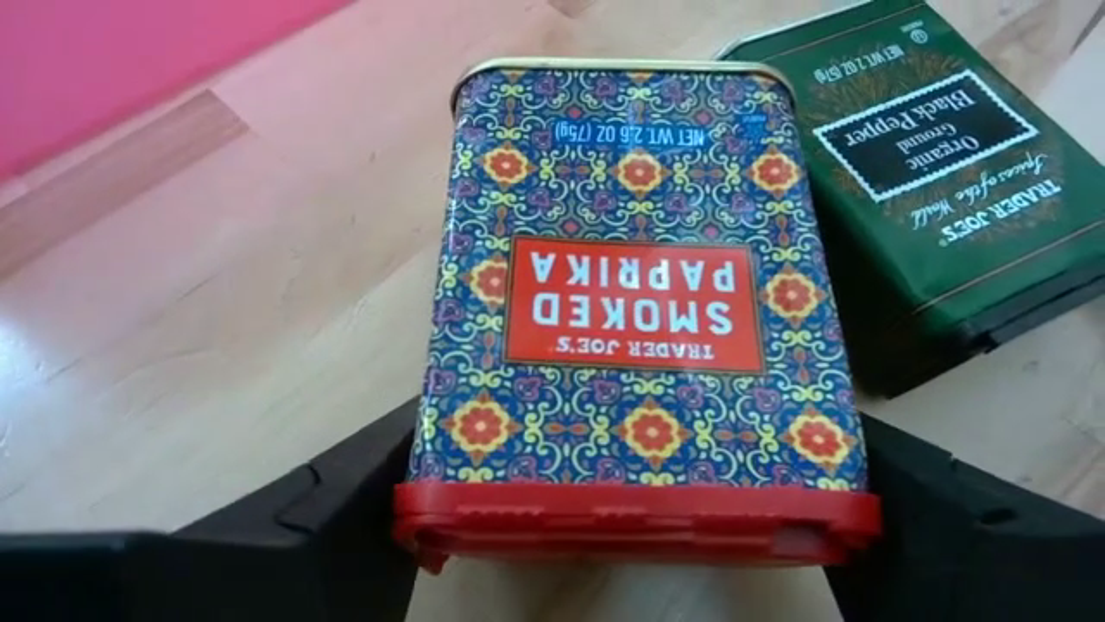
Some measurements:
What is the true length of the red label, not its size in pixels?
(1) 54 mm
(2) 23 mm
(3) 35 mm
(3) 35 mm

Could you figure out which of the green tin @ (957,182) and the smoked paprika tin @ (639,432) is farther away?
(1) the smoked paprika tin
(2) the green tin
(2) the green tin

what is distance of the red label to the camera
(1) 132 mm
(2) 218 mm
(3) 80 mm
(3) 80 mm

